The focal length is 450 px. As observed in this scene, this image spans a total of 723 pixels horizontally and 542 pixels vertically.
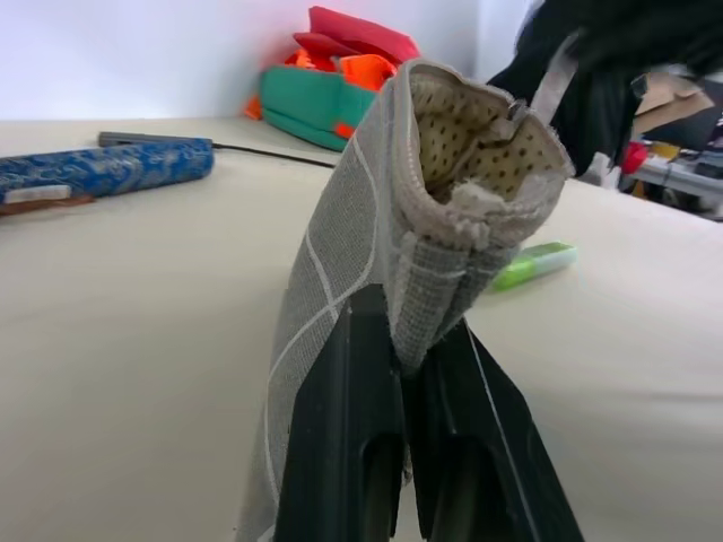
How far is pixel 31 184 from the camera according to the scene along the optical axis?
283 millimetres

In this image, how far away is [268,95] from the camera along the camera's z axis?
2.216 ft

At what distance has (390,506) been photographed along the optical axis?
2.46 inches

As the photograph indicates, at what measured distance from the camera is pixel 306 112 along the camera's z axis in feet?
2.00

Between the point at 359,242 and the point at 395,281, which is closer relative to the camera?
the point at 395,281

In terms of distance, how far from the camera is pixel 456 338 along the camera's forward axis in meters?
0.07

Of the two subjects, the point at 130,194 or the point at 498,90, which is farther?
the point at 130,194

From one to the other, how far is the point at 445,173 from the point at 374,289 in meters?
0.04

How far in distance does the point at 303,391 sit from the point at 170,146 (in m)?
0.37

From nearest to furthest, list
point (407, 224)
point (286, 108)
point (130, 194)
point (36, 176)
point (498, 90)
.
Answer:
point (407, 224) → point (498, 90) → point (36, 176) → point (130, 194) → point (286, 108)

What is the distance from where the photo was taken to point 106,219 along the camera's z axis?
0.30 m

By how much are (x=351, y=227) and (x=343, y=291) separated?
0.02m

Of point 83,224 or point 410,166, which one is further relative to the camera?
point 83,224

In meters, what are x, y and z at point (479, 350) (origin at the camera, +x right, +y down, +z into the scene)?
(0.018, 0.012, 0.068)

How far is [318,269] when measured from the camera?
131 millimetres

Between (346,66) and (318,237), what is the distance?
1.710 ft

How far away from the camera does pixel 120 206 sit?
327 mm

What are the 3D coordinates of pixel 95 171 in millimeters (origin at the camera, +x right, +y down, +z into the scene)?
(-189, -74, 318)

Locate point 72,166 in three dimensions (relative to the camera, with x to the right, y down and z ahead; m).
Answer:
(-0.198, -0.075, 0.306)

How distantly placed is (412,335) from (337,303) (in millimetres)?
53

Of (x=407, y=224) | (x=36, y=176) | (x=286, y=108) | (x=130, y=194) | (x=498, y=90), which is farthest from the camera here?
(x=286, y=108)

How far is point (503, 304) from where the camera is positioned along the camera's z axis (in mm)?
293

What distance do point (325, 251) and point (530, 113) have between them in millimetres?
65
